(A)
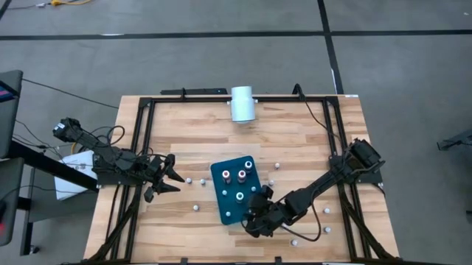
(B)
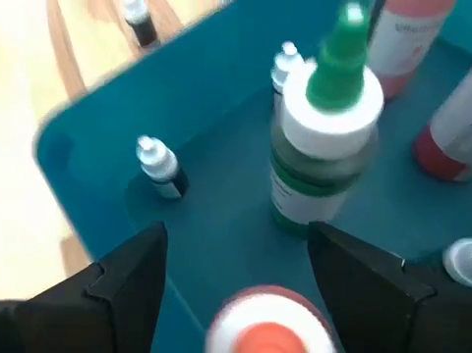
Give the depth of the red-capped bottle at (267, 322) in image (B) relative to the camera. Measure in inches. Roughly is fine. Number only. 3
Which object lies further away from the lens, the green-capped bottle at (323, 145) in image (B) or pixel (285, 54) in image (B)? pixel (285, 54) in image (B)
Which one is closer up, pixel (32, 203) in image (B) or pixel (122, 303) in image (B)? pixel (122, 303) in image (B)
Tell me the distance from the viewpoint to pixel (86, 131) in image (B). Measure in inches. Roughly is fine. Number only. 6
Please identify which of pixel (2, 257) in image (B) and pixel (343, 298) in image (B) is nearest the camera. pixel (343, 298) in image (B)
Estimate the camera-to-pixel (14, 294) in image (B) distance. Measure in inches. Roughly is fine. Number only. 7
